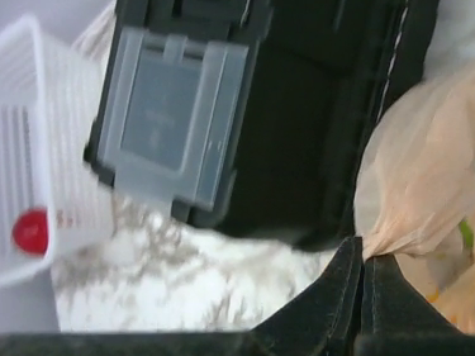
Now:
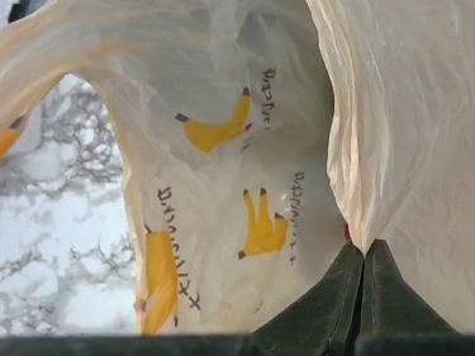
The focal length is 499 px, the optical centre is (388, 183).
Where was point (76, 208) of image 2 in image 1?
[156, 292]
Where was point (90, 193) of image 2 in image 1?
[167, 276]
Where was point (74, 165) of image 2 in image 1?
[148, 249]
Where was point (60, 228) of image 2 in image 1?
[144, 311]
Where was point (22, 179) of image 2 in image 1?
[103, 266]
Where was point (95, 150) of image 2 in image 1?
[166, 233]
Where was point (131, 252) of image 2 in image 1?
hidden
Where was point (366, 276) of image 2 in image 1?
on the gripper
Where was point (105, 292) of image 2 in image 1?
out of view
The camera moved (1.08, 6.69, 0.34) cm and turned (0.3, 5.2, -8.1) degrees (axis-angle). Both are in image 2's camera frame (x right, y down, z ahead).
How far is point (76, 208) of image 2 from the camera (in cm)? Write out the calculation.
Match in image 1: (156, 292)
Lens distortion: small
With the camera's turn undone = (156, 292) rotated by (-0.3, -5.2, 8.1) degrees = (84, 261)
Shift in y = 261 - 208 = 53 px
Pixels from centre = 261 - 183 = 78 px
Depth = (focal length · move down - pixels from centre · move ahead) / shift = (499 · 6.69 - 78 · 0.34) / 53 = (3338.31 - 26.52) / 53 = 3311.79 / 53 = 62.5 cm
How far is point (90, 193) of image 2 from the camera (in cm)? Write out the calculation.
Match in image 1: (167, 276)
Lens distortion: small
With the camera's turn undone = (167, 276) rotated by (-0.3, -5.2, 8.1) degrees = (98, 246)
Shift in y = 246 - 193 = 53 px
Pixels from centre = 246 - 183 = 63 px
Depth = (focal length · move down - pixels from centre · move ahead) / shift = (499 · 6.69 - 63 · 0.34) / 53 = (3338.31 - 21.42) / 53 = 3316.89 / 53 = 62.6 cm
